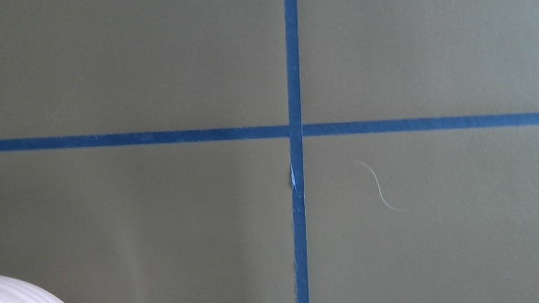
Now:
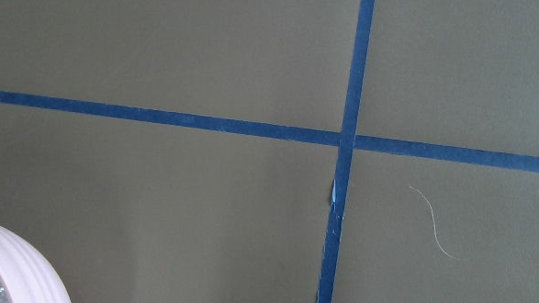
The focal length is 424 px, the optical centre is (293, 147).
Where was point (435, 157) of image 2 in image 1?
[371, 131]
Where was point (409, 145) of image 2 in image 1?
[348, 125]
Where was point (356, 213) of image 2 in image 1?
[315, 191]
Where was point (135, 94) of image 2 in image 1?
[88, 121]
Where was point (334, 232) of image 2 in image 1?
[299, 210]
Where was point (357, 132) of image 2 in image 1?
[303, 122]
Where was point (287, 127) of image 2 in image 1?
[241, 128]
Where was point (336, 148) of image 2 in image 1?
[287, 139]
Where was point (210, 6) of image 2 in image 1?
[143, 25]
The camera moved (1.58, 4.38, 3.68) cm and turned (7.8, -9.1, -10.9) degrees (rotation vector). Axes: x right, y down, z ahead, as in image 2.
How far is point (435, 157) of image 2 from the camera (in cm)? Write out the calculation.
Match in image 1: (371, 131)
Lens distortion: small
With the camera's turn undone = (371, 131) rotated by (-7.8, 9.1, 10.9) degrees = (440, 212)
Parallax in y = 212 - 157 = 55 px
Pixels from centre = 212 - 147 = 65 px
Depth = (focal length × move down - pixels from centre × move ahead) / parallax = (424 × 4.38 - 65 × 3.68) / 55 = (1857.12 - 239.2) / 55 = 1617.92 / 55 = 29.4 cm
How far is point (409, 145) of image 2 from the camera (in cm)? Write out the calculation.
Match in image 1: (348, 125)
Lens distortion: small
With the camera's turn undone = (348, 125) rotated by (-7.8, 9.1, 10.9) degrees = (416, 201)
Parallax in y = 201 - 145 = 56 px
Pixels from centre = 201 - 147 = 54 px
Depth = (focal length × move down - pixels from centre × move ahead) / parallax = (424 × 4.38 - 54 × 3.68) / 56 = (1857.12 - 198.72) / 56 = 1658.4 / 56 = 29.6 cm
